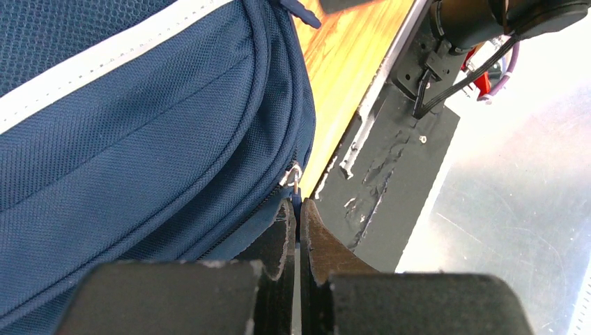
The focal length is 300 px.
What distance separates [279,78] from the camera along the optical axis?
0.15 meters

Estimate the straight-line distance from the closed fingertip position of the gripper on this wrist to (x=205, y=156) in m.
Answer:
0.05

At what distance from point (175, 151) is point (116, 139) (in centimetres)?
2.7

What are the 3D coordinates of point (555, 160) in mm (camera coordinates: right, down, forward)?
(356, -14, 416)

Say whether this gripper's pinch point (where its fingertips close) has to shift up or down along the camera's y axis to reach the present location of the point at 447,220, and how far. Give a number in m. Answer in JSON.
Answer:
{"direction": "down", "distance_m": 0.038}

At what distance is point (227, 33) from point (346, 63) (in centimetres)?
16.2

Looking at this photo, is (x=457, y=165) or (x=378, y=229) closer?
(x=378, y=229)

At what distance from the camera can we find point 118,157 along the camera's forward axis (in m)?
0.14

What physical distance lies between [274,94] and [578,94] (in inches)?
20.36

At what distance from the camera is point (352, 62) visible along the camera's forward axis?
28.4 cm

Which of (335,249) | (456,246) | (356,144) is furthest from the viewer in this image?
(456,246)

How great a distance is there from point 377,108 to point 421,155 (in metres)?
0.07

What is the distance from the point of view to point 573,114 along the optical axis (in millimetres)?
435

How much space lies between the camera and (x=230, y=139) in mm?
149

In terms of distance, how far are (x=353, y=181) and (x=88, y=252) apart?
0.21 meters

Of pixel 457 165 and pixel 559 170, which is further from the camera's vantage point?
pixel 559 170

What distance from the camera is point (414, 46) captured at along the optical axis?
30.3 centimetres

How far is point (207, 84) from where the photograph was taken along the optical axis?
0.479ft

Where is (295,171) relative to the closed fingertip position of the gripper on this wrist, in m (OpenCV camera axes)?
(-0.001, -0.017, 0.006)

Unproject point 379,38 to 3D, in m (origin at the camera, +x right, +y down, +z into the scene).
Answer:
(0.078, -0.131, 0.297)

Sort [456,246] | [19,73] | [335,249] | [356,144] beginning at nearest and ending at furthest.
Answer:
[335,249] → [19,73] → [356,144] → [456,246]

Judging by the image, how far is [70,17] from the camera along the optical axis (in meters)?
0.13

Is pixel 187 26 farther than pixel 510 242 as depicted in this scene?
No

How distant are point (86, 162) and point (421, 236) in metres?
0.30

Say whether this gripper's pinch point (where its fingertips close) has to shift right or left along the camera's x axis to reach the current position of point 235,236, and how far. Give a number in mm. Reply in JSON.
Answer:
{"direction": "left", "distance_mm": 33}

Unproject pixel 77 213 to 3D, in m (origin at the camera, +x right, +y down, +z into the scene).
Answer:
(-0.102, 0.020, 0.136)

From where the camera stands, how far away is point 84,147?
5.25 inches
